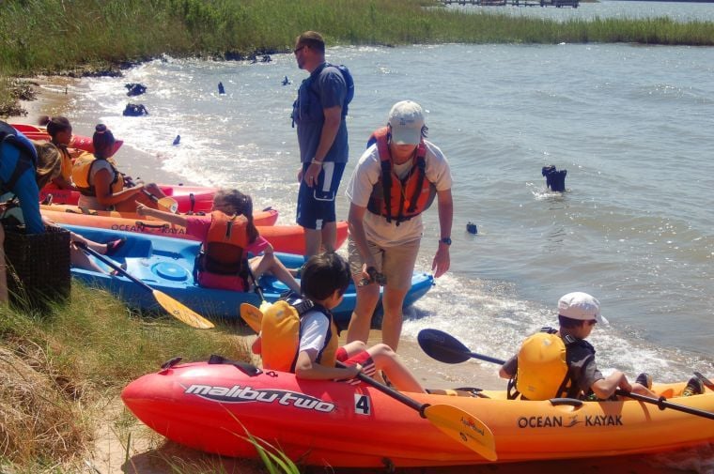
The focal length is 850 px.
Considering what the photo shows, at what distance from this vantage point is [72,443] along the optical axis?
3072 mm

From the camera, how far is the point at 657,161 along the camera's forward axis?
11828 mm

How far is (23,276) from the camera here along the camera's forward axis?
404 cm

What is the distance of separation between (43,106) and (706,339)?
1045cm

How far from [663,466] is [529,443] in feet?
2.41

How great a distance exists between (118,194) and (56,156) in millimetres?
2001

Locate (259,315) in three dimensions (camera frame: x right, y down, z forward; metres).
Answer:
(-0.44, 0.36, 3.90)

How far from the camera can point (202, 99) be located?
16.7m

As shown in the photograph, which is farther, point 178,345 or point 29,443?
point 178,345

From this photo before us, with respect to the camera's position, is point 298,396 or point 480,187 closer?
point 298,396

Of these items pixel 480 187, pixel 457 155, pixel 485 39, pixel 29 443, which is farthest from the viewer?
pixel 485 39

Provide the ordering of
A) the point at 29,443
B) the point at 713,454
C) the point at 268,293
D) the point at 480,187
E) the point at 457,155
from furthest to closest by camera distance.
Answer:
the point at 457,155, the point at 480,187, the point at 268,293, the point at 713,454, the point at 29,443

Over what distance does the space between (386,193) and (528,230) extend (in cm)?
514

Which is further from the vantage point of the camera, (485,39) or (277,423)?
(485,39)

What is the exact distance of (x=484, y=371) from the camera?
5.08 meters

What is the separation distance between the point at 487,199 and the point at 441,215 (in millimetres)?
5932

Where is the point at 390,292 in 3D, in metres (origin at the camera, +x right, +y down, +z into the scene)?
(0.17, 0.28, 4.23)

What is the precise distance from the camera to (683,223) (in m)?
8.72

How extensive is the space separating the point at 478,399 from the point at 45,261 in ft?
7.08

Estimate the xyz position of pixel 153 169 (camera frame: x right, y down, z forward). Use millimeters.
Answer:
(-2438, -811, 10211)

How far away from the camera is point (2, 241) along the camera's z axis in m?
3.93

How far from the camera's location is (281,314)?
3.29m

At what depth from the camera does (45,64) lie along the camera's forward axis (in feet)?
53.8
